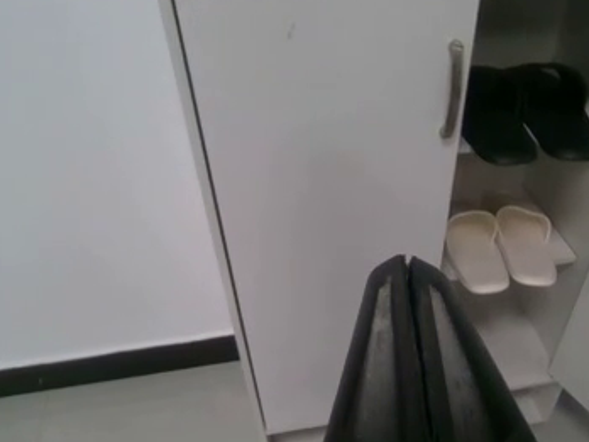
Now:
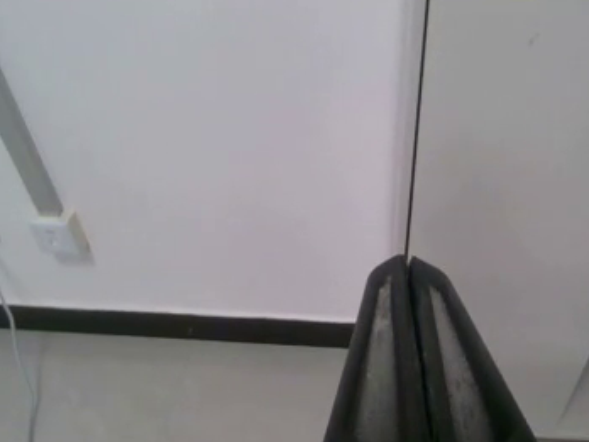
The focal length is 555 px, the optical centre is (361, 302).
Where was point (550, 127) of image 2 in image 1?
[331, 115]
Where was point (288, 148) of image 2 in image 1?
[98, 171]
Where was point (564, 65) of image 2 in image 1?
[325, 54]
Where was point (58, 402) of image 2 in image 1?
out of view
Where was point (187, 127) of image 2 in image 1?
out of view
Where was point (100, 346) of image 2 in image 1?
out of view
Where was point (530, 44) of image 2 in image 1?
[287, 38]
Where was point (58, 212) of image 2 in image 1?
out of view
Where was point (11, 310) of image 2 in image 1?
out of view
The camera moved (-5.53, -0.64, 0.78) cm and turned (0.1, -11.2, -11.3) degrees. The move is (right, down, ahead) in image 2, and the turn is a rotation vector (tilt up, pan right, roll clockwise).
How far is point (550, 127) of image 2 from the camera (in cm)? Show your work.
In image 1: (331, 115)
Lens distortion: small
With the camera's turn undone = (331, 115) rotated by (-0.1, 11.2, 11.3) degrees = (477, 122)
Parallax in x = 477 - 550 = -73 px
Pixels from centre = 477 - 361 = 116 px
Depth = (focal length * move right - pixels from centre * move ahead) / parallax = (555 * (-5.53) - 116 * 0.78) / (-73) = (-3069.15 - 90.48) / (-73) = -3159.63 / (-73) = 43.3 cm
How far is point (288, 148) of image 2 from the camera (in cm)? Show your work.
In image 1: (98, 171)
Lens distortion: small
With the camera's turn undone = (98, 171) rotated by (-0.1, 11.2, 11.3) degrees = (248, 145)
Parallax in x = 248 - 288 = -40 px
Pixels from centre = 248 - 361 = -113 px
Depth = (focal length * move right - pixels from centre * move ahead) / parallax = (555 * (-5.53) - (-113) * 0.78) / (-40) = (-3069.15 - (-88.14)) / (-40) = -2981.01 / (-40) = 74.5 cm
